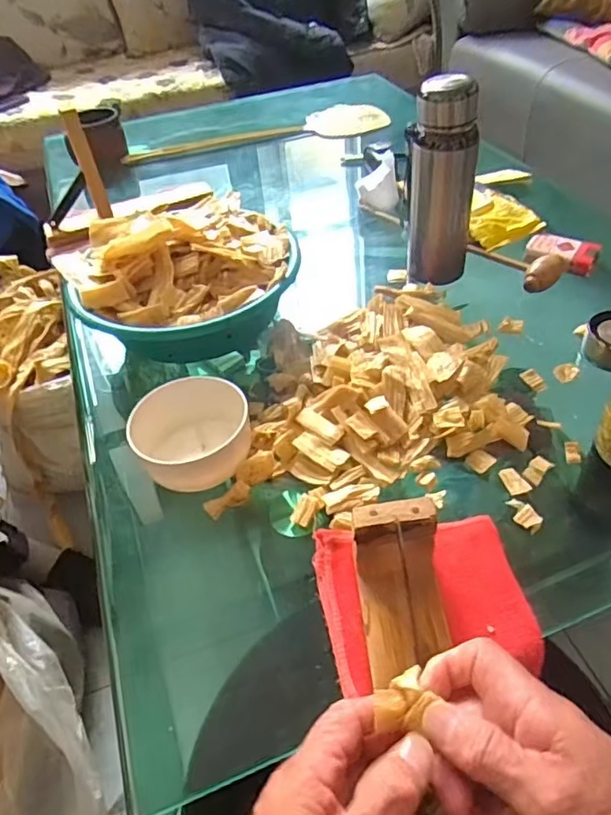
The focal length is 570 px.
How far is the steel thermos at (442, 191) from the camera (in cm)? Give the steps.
Edges: (442, 73), (442, 285)
Actual size parallel to the image plane ~ 25.1 cm
Size in the image = 285 - 73 = 212 px
Distance from the camera = focal length * actual size / size in the image = 570 * 25.1 / 212 = 67.5 cm
